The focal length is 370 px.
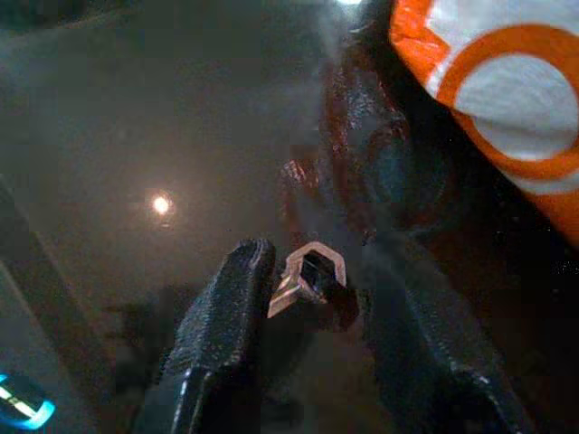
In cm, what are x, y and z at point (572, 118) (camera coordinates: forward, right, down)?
(11.2, 8.7, -3.0)

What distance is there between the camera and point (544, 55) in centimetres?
11.1

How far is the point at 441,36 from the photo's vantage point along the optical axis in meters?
0.136

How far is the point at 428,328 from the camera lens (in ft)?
0.212

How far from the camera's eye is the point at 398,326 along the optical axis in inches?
2.83

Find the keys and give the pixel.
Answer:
(294, 281)

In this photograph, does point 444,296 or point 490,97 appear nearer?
point 444,296

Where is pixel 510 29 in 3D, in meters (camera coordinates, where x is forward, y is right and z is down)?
(0.116, 0.070, -0.059)

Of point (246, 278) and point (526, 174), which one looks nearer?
point (246, 278)

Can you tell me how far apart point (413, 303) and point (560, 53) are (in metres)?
0.095

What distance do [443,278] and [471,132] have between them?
3.63 inches

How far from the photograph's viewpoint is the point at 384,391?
0.080m

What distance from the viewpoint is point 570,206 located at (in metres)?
0.135

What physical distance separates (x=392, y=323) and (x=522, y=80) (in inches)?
3.76

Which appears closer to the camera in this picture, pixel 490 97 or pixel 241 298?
pixel 241 298

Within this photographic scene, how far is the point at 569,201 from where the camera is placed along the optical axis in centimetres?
13.3

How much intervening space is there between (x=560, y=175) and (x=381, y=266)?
9.1 centimetres

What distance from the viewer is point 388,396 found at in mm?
76
